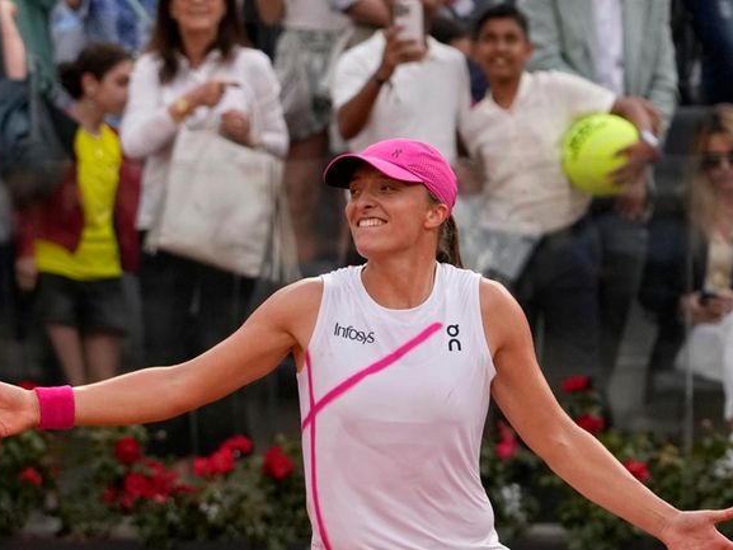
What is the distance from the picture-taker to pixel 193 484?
19.3 metres

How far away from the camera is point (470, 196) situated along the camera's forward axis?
1895 cm

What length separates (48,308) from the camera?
1963 centimetres

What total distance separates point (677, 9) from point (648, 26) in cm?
138

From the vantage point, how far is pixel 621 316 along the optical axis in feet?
62.5

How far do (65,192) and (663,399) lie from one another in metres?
2.97

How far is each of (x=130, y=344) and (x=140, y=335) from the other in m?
0.09

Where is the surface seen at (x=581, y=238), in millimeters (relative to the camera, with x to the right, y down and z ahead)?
(980, -168, 19062)

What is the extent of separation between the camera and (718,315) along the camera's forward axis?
1901 cm

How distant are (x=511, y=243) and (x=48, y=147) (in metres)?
2.36

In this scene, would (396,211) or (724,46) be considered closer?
(396,211)

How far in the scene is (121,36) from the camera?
21.8 metres

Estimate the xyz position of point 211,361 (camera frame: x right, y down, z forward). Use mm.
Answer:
(-419, 234, 11297)

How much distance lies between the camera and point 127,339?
1945cm

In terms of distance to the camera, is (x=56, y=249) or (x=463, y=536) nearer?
(x=463, y=536)

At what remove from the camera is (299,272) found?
19313 mm

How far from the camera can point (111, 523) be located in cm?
1938

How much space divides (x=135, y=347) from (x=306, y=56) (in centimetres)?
185

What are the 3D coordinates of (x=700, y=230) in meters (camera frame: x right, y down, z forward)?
(1.53, -0.20, 19.06)

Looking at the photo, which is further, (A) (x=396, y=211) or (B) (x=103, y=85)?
(B) (x=103, y=85)

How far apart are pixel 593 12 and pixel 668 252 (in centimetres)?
156
